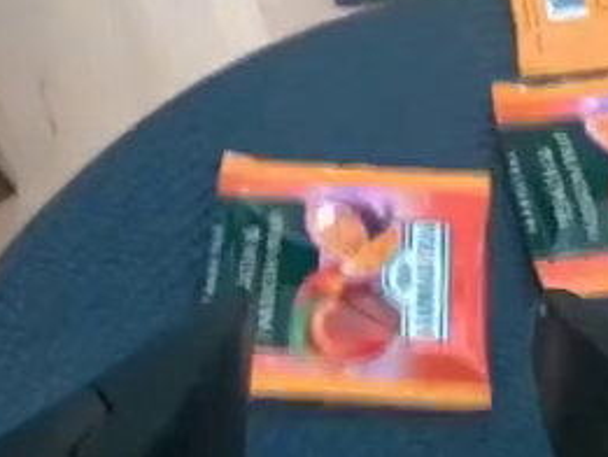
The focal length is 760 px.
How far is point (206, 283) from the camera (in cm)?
20.6
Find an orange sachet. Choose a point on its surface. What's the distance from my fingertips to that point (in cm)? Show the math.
Where the fingertips would meet: at (395, 337), depth: about 10.9 cm
Orange sachet: at (348, 241), depth: about 20.7 cm
Forward = object depth - fingertip depth = 20.7 - 10.9 = 9.8 cm
Right of the fingertips: about -0.3 cm
Down from the fingertips: about -1.0 cm
Total distance = sqrt(forward^2 + right^2 + down^2) = sqrt(9.8^2 + (-0.3)^2 + (-1.0)^2) = 9.9 cm
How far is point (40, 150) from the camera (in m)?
0.233
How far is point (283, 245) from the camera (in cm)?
20.8
